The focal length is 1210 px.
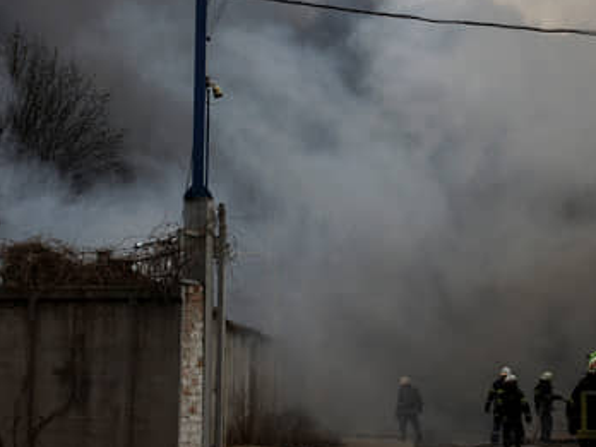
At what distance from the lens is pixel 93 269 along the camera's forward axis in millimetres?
11225

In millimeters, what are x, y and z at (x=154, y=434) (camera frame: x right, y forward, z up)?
(-1250, 10669, -1844)

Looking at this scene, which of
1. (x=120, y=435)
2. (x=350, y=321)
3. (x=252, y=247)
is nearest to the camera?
(x=120, y=435)

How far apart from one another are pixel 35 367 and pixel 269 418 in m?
13.6

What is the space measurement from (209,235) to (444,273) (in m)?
20.0

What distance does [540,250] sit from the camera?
3012 cm

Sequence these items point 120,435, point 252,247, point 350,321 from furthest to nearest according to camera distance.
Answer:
1. point 350,321
2. point 252,247
3. point 120,435

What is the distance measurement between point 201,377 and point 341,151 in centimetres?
1792

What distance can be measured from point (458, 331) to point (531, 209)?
4.36 m

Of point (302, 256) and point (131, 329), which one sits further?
point (302, 256)

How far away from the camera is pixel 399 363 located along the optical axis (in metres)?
32.4

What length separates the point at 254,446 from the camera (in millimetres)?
22542

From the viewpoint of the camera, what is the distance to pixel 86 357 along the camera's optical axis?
35.8 ft

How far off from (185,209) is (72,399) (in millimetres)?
1979

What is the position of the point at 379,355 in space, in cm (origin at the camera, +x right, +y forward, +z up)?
(215, 3188, -347)

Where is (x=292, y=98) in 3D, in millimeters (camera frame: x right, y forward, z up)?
(-133, 27682, 2850)

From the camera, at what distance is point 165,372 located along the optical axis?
35.3 feet

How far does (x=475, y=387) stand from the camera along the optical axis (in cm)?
3321

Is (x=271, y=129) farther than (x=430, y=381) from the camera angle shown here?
No

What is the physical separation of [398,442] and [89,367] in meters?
17.4

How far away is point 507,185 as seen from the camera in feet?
97.2

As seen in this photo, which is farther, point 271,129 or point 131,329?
point 271,129

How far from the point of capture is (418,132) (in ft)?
97.0
